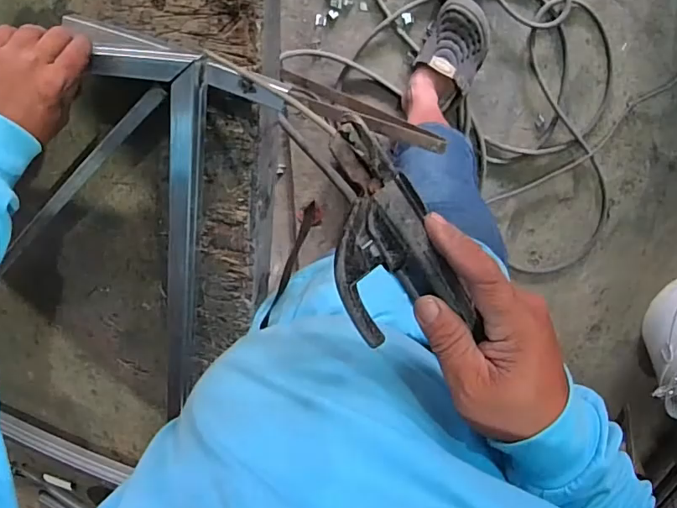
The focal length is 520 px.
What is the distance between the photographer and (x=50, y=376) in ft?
2.180

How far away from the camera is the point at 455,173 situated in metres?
0.654

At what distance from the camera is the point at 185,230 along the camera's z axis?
44.4cm

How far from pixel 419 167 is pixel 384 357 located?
371 millimetres

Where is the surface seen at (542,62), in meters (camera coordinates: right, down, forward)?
(0.489, -0.400, 1.053)

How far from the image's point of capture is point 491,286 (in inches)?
10.80

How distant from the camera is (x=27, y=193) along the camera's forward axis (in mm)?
511

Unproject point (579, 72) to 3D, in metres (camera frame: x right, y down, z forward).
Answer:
(0.582, -0.378, 1.050)

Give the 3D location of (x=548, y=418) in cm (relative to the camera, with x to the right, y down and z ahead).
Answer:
(12.8, 9.6, 27.6)

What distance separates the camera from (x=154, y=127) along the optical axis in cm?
46.1

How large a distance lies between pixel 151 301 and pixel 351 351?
0.300 m

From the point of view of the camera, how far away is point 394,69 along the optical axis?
1101 mm

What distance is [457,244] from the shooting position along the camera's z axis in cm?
28.1

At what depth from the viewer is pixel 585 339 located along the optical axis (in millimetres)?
1402
